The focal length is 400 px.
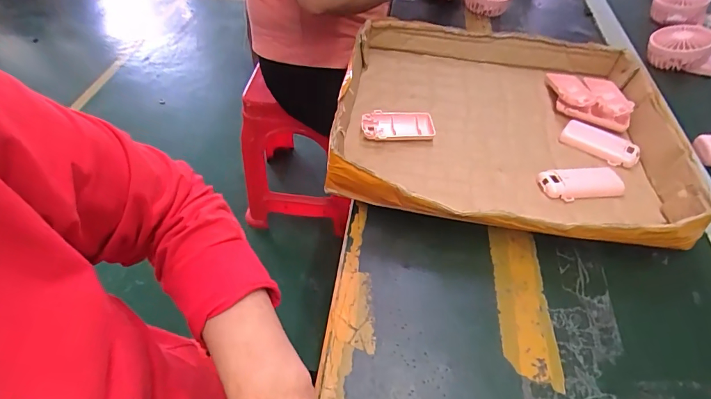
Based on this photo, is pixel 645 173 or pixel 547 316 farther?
pixel 645 173

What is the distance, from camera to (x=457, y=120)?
552 millimetres

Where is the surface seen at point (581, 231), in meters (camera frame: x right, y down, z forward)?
(0.220, 0.032, 0.393)

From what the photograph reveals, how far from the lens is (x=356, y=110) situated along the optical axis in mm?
571

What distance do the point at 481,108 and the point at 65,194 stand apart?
1.659 ft

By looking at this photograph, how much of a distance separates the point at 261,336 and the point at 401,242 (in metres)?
0.20

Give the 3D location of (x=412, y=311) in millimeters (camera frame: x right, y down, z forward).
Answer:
(55, 108, 386)

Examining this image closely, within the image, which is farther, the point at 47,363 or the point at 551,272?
the point at 551,272

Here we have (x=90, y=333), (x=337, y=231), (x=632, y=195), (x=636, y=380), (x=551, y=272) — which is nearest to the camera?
(x=90, y=333)

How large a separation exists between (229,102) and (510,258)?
1.34m

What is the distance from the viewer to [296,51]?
79.4 cm

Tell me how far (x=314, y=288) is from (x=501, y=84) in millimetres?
748

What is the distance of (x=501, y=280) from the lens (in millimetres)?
414

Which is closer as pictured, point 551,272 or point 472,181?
point 551,272

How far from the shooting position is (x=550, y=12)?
83.6 cm

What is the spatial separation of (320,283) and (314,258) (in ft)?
0.25

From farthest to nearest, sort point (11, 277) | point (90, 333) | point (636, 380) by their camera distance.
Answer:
point (636, 380) > point (90, 333) > point (11, 277)

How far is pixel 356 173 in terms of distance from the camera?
0.41m

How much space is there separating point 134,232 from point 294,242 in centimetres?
90.3

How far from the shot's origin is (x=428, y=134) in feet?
1.73

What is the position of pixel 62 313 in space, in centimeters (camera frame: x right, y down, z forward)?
(-14.7, 5.8, 20.3)

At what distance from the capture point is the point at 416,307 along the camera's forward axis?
1.277ft

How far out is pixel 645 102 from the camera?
1.755 feet
